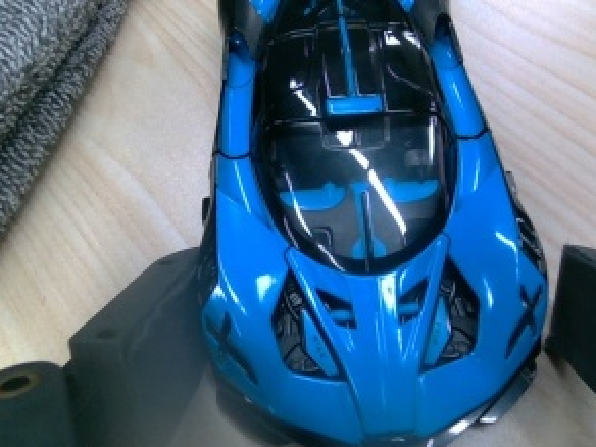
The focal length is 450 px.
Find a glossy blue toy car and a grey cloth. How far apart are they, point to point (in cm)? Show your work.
Glossy blue toy car: at (372, 301), depth ≈ 8.3 cm
Grey cloth: at (7, 54), depth ≈ 12.4 cm
Gap in the image plane ≈ 11.9 cm
Depth gap = 12.4 - 8.3 = 4.1 cm
Total distance = √(gap in the image plane² + depth gap²) = √(11.9² + 4.1²) = 12.6 cm
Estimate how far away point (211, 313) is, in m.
0.073
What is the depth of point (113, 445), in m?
0.064
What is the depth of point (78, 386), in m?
0.061
